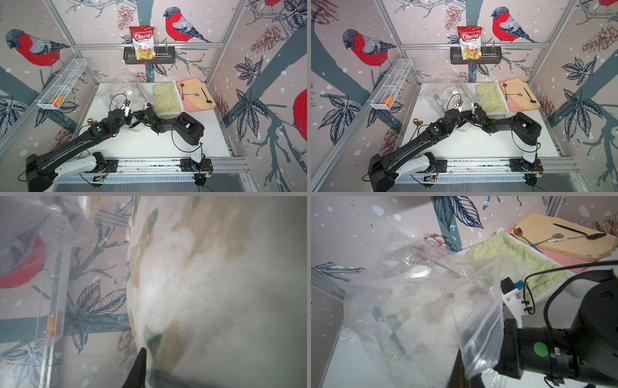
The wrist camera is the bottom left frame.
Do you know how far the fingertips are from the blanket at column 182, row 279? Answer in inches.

Around 2.7 in.

